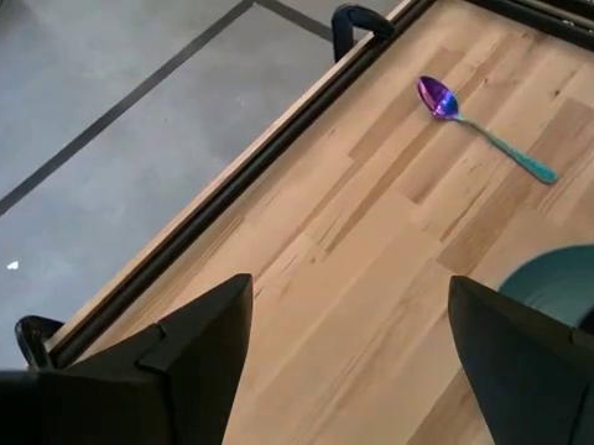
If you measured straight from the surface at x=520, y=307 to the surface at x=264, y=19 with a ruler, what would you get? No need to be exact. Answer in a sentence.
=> The segment joining the surface at x=520, y=307 and the surface at x=264, y=19 has a length of 215 centimetres.
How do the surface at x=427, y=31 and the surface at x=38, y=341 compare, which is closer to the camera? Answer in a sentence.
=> Between the surface at x=427, y=31 and the surface at x=38, y=341, the one closer to the camera is the surface at x=38, y=341.
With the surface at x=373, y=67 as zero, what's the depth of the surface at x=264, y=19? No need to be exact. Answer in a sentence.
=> The difference in camera distance, the surface at x=264, y=19 minus the surface at x=373, y=67, is 141 centimetres.
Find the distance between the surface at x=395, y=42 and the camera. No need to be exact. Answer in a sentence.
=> The z-distance from the camera to the surface at x=395, y=42 is 57 centimetres.
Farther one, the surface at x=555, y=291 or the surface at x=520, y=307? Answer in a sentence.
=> Seen from the camera, of the surface at x=555, y=291 and the surface at x=520, y=307 the further one is the surface at x=555, y=291.
